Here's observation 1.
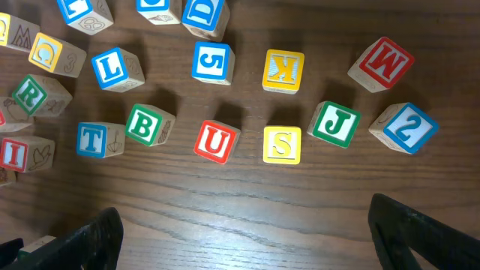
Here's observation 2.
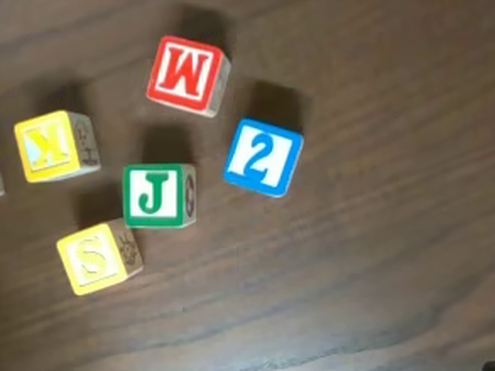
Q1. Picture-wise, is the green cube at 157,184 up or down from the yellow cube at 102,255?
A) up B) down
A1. A

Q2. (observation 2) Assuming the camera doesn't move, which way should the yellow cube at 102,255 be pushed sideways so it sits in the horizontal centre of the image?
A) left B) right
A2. B

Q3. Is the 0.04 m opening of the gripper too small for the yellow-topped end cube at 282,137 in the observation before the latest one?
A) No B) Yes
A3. A

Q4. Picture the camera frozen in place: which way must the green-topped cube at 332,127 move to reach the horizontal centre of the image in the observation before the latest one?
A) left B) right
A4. A

